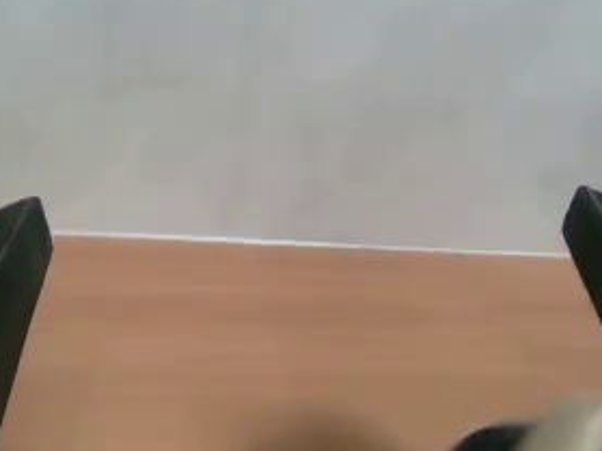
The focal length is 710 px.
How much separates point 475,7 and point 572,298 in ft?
1.22

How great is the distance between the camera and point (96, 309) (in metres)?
0.68

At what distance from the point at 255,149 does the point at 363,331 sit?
0.23 meters

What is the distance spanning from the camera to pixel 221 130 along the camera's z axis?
74.0cm

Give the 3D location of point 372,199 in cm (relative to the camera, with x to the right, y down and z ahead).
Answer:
(8.2, -3.0, 82.4)

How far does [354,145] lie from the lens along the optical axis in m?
0.78

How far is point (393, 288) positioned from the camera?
0.80m

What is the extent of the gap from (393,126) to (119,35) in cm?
30.0

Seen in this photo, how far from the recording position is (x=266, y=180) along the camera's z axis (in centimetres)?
78.7

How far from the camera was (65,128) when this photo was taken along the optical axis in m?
0.71

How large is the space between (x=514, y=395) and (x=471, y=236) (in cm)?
23.9

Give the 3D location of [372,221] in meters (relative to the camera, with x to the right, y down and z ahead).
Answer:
(0.084, -0.005, 0.843)

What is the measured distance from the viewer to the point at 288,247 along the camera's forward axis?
824 mm

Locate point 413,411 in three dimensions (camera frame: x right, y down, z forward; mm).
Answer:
(104, 173, 655)

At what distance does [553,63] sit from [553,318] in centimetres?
28.4

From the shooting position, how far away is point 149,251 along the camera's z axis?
2.499 ft

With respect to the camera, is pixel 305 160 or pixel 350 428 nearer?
pixel 350 428

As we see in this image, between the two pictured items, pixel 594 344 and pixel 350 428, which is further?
pixel 594 344

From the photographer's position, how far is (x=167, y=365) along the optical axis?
0.64 m

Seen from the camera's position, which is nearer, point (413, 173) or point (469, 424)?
point (469, 424)

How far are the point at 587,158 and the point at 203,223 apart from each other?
0.45 m
